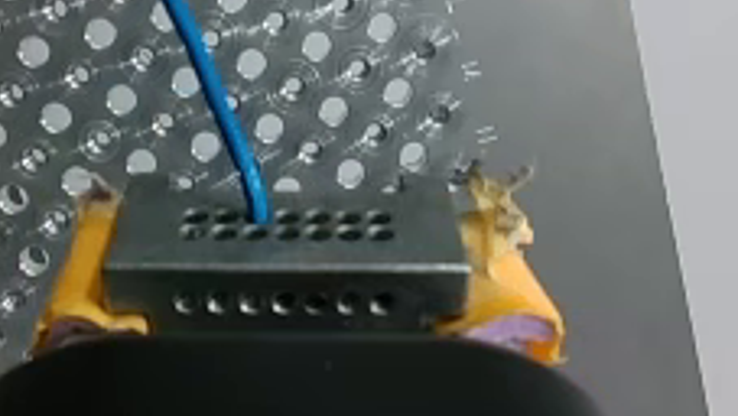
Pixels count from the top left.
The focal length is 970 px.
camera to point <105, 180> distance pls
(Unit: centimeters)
around 28.6 centimeters
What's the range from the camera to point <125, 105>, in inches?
around 11.2 inches
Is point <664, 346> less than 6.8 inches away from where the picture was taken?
nope
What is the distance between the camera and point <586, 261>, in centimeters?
around 31.4 centimeters
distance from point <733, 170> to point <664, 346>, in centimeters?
around 6.0 centimeters
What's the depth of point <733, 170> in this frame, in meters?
around 0.320 meters
